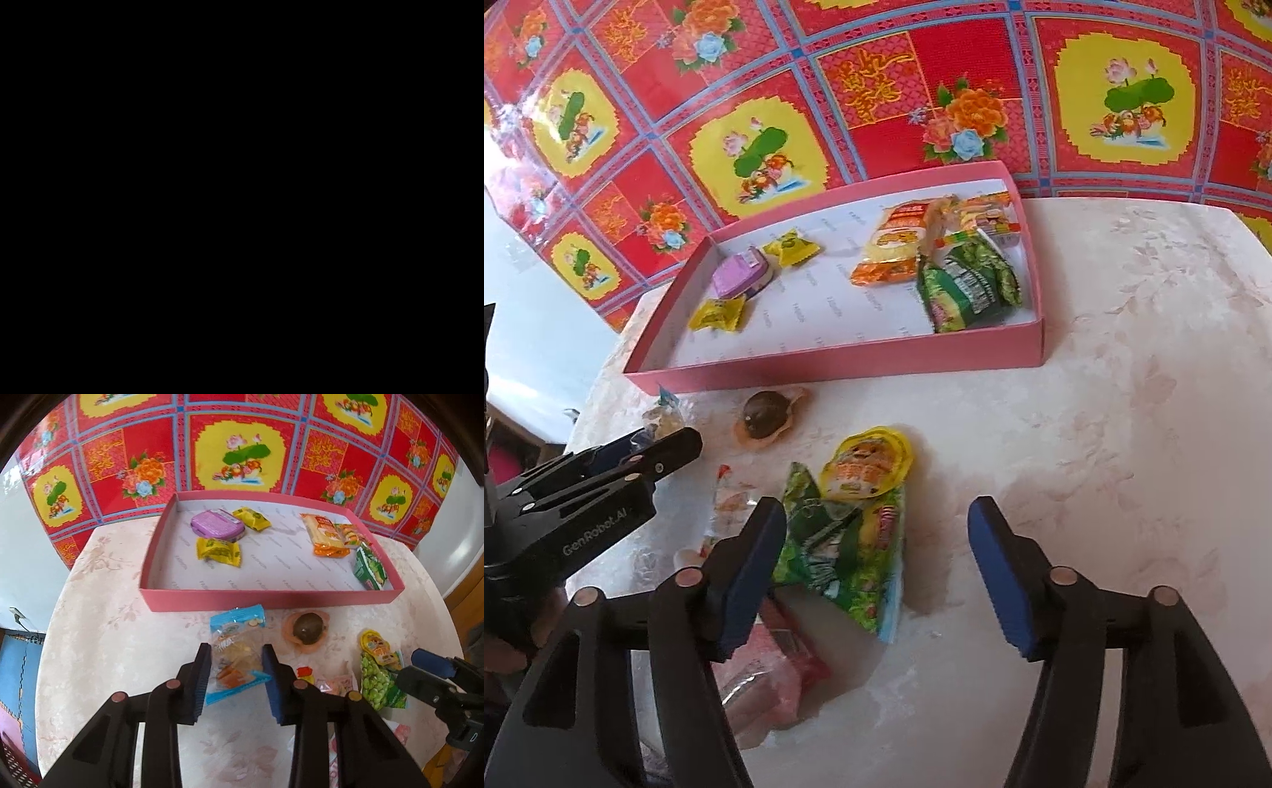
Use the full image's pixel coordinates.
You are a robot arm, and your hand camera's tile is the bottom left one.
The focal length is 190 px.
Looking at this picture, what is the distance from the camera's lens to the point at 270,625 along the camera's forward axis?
0.152 metres

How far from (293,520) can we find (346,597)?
15.1cm

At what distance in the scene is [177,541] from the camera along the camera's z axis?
0.198 metres

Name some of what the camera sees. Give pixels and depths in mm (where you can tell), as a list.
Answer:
- yellow jelly cup (377, 644): 125 mm
- green pea bag (379, 682): 101 mm
- pink tray (272, 598): 141 mm
- peach wrapper (306, 632): 138 mm
- red patterned cloth (242, 448): 172 mm
- blue-edged clear snack pack (237, 651)

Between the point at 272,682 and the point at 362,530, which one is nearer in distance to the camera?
the point at 272,682

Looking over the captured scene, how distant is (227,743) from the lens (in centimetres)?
9.8

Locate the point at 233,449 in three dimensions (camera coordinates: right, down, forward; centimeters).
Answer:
(-0.2, -18.6, 17.4)

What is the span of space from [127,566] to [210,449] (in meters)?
0.171

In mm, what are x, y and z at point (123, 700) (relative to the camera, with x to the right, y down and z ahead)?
(-48, 43, 61)

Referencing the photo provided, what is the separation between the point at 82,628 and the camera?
0.430ft

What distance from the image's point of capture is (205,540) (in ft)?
0.593

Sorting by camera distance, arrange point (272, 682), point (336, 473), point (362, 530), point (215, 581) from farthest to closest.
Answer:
point (362, 530) > point (336, 473) > point (215, 581) > point (272, 682)

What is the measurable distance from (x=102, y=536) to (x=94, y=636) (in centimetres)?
16.0

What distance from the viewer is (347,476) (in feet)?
0.649

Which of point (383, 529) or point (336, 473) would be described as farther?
point (383, 529)

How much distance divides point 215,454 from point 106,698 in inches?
10.94

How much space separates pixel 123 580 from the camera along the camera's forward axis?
0.166m

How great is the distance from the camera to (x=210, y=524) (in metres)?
0.191
